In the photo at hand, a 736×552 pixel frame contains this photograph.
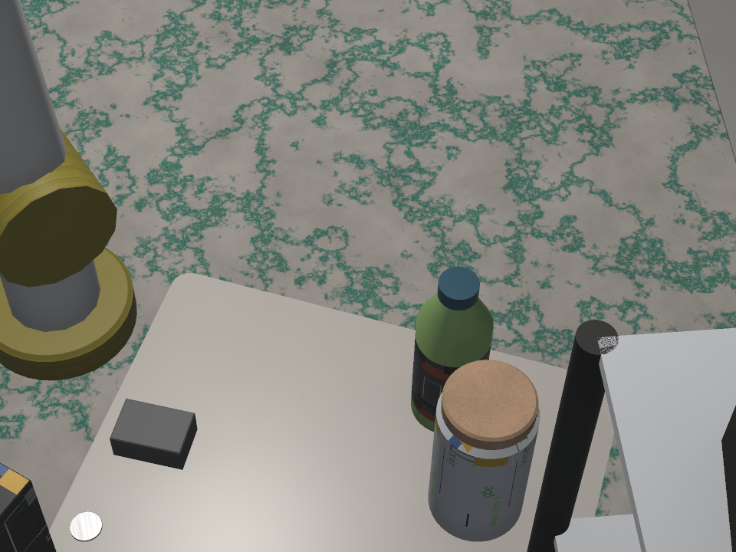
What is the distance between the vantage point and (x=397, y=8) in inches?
56.63

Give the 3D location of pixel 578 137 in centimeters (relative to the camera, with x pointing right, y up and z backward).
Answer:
(19.8, 13.0, -133.3)

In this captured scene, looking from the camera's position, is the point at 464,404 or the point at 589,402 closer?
the point at 589,402

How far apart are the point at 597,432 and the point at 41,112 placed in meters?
0.498

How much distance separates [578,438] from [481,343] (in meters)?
0.285

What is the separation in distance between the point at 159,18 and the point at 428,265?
409 mm

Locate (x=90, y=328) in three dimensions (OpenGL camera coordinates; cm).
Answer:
(-22.5, -4.3, -114.9)

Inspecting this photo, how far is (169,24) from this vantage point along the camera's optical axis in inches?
55.89

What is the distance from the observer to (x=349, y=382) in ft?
3.805

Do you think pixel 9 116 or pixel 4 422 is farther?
pixel 4 422

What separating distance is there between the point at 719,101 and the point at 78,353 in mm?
1390

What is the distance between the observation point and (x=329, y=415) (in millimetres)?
1140

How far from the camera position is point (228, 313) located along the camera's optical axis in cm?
120.1

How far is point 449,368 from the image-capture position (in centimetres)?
105.6

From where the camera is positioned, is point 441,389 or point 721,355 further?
point 441,389

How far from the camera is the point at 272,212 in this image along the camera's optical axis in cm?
127.2

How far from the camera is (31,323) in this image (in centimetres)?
114.3
